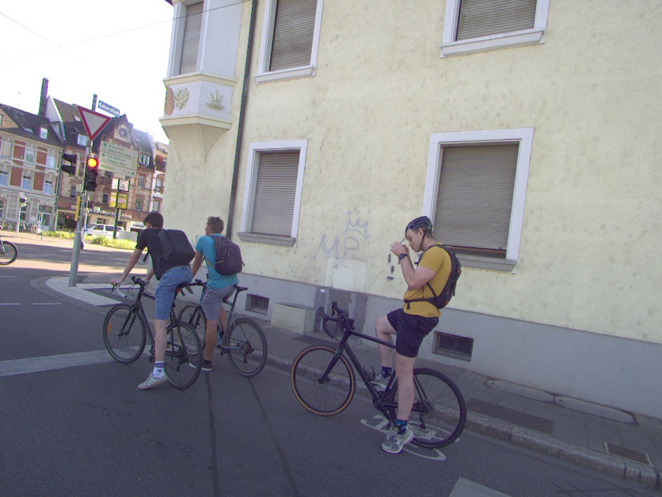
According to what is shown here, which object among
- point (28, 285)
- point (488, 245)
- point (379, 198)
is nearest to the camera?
point (488, 245)

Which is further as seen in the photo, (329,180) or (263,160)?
(263,160)

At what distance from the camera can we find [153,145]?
67327mm

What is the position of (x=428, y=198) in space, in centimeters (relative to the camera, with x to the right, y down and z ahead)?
(163, -79, 687)

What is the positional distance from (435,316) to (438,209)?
368 centimetres

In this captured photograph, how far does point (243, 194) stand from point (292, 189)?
1174 mm

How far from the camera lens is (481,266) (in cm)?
630

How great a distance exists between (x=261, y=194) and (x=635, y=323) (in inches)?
267

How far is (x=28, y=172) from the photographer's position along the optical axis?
50513mm

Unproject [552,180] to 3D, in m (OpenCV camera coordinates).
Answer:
(3.18, -0.94, 6.00)

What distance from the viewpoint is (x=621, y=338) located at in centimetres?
547

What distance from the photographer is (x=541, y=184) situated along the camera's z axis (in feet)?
20.0

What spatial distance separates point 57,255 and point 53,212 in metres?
42.4

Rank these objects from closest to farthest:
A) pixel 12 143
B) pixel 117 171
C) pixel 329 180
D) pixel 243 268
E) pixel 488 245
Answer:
pixel 243 268
pixel 488 245
pixel 329 180
pixel 117 171
pixel 12 143

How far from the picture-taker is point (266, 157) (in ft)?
29.3

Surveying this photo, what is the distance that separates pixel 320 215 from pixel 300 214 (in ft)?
1.45

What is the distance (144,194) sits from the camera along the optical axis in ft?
212

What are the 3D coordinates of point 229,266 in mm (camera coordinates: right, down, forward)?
(-1234, 205, 4926)

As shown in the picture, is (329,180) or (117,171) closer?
(329,180)

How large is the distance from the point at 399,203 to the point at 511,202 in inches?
69.5

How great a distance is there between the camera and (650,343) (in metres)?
5.30

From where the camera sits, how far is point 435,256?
11.3 feet

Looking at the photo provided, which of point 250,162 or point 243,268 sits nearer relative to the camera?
point 243,268
